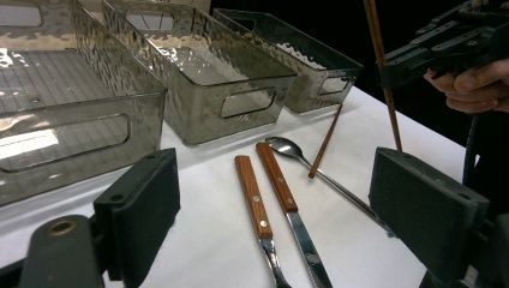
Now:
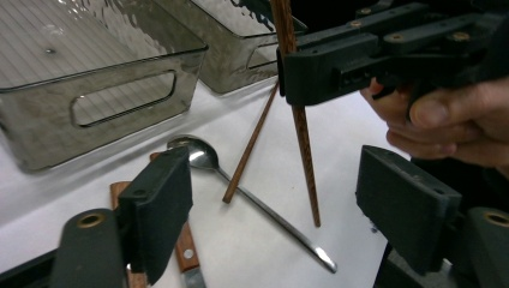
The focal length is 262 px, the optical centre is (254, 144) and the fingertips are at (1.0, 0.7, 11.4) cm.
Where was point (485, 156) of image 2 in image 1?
out of view
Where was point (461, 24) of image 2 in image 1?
[474, 35]
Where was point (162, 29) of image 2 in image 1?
[261, 65]
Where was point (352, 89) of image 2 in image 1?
[417, 76]
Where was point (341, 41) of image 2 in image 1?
[408, 54]
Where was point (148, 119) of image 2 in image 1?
[253, 122]
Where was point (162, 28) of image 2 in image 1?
[262, 64]
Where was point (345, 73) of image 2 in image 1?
[412, 69]
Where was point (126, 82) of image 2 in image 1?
[250, 91]
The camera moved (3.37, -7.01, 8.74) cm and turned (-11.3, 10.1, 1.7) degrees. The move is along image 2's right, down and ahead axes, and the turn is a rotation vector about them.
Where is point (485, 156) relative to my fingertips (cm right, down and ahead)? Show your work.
In image 1: out of view, so can't triangulate
Estimated depth ≈ 16.3 cm
Right of the camera ≈ 14.6 cm
Down from the camera ≈ 0.8 cm
Offset = (right, down, depth) - fingertips = (14.6, 0.8, 16.3) - (1.0, 0.7, 11.4) = (13.6, 0.1, 4.9) cm
Between the fingers? no
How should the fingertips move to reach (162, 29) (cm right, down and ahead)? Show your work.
In image 1: (261, 65)
Lens distortion: small
Without the rotation = (261, 65) rotated by (11.3, -10.1, -1.7) degrees = (210, 3)
Shift in x = 210 - 162 = 48 px
Pixels from centre = 210 - 254 = -44 px
Depth = (focal length × move right - pixels from centre × move ahead) / shift = (262 × 3.37 - (-44) × 8.74) / 48 = (882.94 - (-384.56)) / 48 = 1267.5 / 48 = 26.4 cm
Right of the camera = (x - centre x) × depth / focal length = (162 - 254) × 26.4 / 262 = -9.3 cm
Down from the camera = (y - centre y) × depth / focal length = (29 - 144) × 26.4 / 262 = -11.6 cm
Offset = (right, down, depth) - fingertips = (-9.3, -11.6, 26.4) - (1.0, 0.7, 11.4) = (-10.3, -12.3, 15.0) cm
Between the fingers? no
